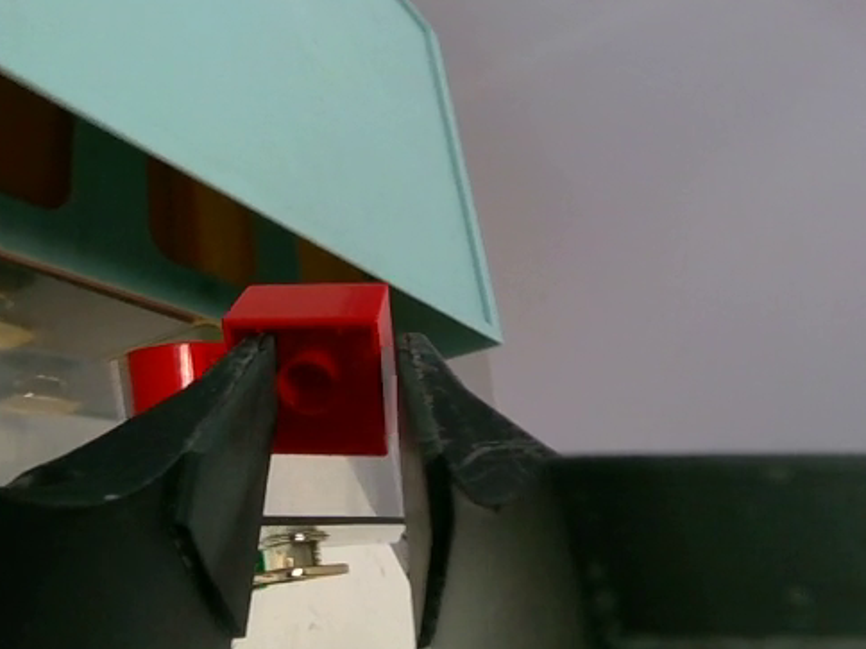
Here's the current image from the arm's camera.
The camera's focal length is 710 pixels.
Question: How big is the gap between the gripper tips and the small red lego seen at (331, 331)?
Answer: 10mm in a straight line.

